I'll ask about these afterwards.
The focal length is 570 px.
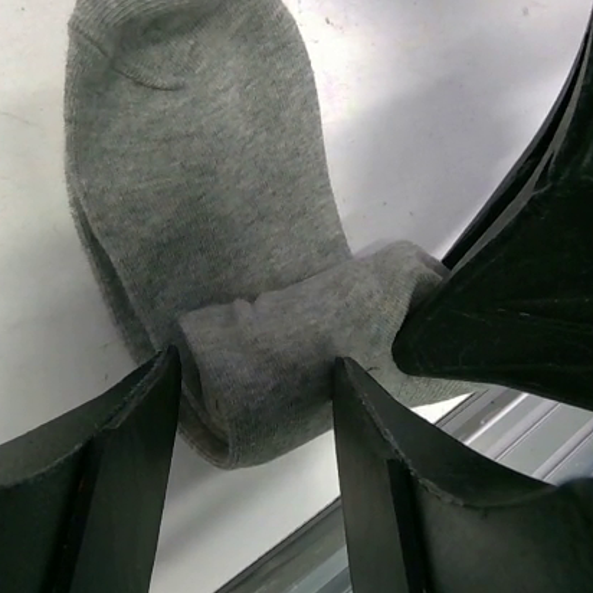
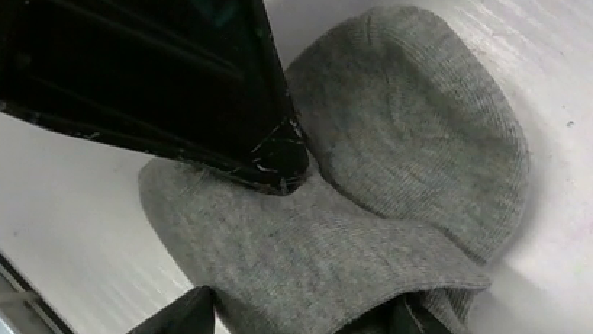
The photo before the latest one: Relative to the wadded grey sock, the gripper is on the right.
